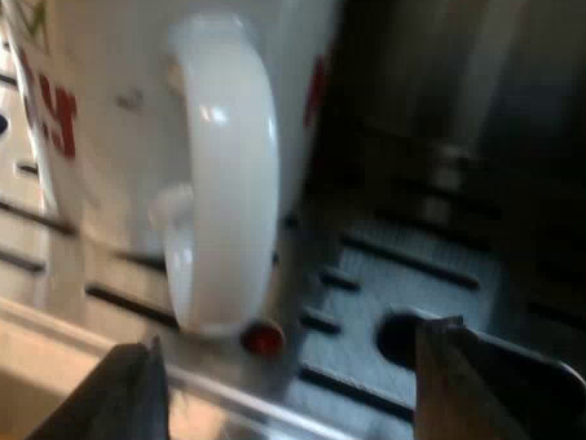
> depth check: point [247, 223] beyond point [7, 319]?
No
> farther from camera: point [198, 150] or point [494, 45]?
Point [494, 45] lies farther out.
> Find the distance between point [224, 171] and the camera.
Point [224, 171] sits about 14.8 cm away.
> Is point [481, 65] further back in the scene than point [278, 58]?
Yes
